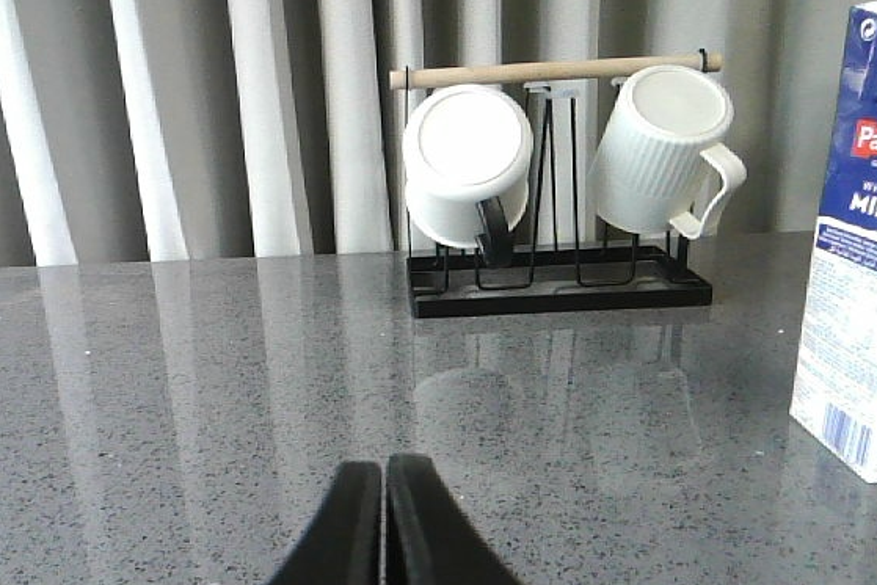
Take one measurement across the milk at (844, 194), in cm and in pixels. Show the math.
Real size: about 19.2 cm
Opposite edges: (844, 39), (844, 461)
Apparent size = 461 - 39 = 422 px
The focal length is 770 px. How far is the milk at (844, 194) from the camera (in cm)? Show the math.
Depth = focal length * real size / apparent size = 770 * 19.2 / 422 = 35.0 cm
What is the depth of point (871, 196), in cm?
34.0
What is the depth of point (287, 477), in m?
0.369
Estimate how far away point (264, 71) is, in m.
0.711
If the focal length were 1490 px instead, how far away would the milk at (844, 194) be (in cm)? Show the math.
Depth = focal length * real size / apparent size = 1490 * 19.2 / 422 = 67.8 cm
